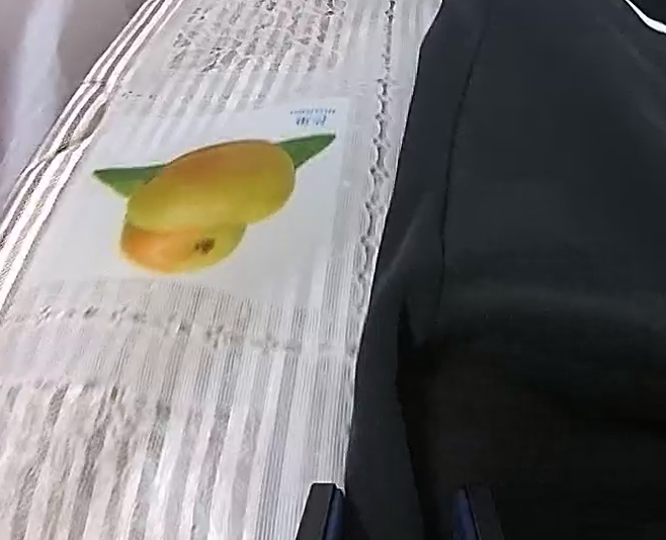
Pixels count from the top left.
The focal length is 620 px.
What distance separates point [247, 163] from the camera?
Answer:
211 mm
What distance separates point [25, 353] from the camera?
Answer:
162 mm
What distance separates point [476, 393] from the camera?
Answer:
140 mm
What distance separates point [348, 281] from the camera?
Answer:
178 mm
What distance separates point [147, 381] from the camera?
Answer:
155 mm
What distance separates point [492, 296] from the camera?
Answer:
144 mm
